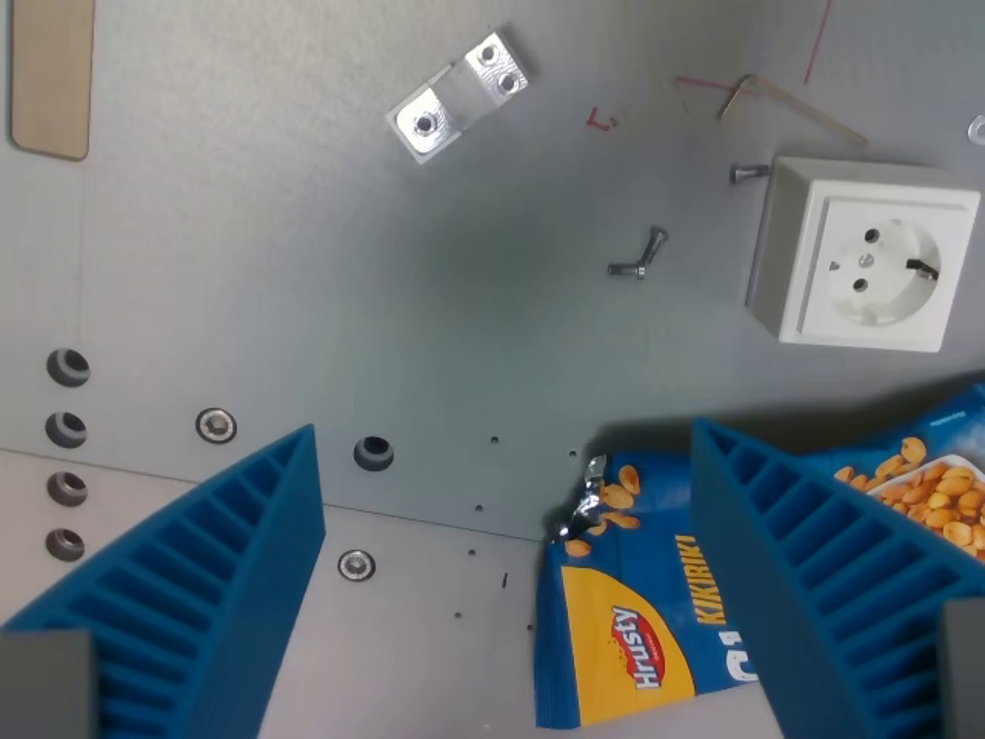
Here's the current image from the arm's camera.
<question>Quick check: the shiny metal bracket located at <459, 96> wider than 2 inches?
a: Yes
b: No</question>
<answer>b</answer>
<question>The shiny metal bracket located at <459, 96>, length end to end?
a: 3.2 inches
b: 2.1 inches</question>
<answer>b</answer>
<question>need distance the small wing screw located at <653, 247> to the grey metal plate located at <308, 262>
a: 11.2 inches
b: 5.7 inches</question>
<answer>b</answer>
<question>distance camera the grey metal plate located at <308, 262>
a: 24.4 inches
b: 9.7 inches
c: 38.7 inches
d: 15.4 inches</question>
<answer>d</answer>
